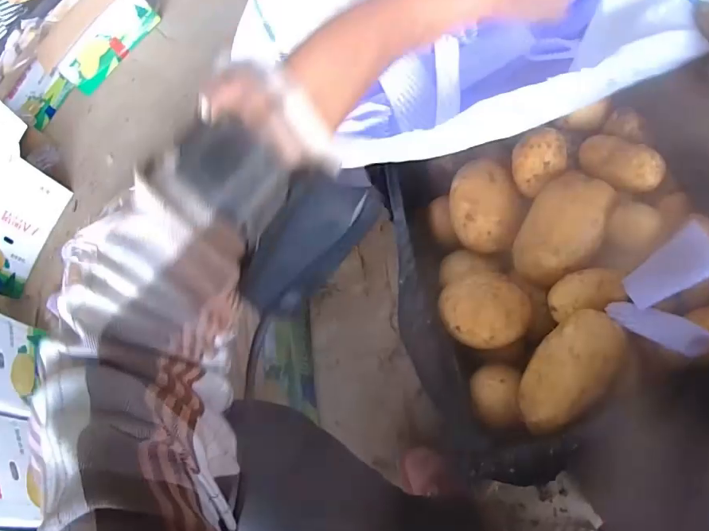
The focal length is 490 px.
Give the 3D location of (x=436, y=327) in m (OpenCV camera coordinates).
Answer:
(0.084, 0.065, 0.504)

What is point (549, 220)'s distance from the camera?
491 mm

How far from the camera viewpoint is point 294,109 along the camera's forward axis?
210 millimetres

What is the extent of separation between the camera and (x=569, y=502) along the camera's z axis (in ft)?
2.067

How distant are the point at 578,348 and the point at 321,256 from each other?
307 millimetres

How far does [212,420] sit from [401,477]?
57.5 centimetres

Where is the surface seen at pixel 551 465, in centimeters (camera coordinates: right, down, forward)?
(17.9, 20.3, 42.5)

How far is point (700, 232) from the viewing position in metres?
0.388

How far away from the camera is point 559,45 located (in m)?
0.422

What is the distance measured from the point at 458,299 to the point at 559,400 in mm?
149

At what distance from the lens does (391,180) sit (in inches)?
22.77

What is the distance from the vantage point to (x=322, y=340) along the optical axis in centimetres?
92.0

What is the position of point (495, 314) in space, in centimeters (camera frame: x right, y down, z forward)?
(13.8, 5.0, 47.1)

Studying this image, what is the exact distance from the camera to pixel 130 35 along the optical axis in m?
1.659

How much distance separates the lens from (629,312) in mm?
408
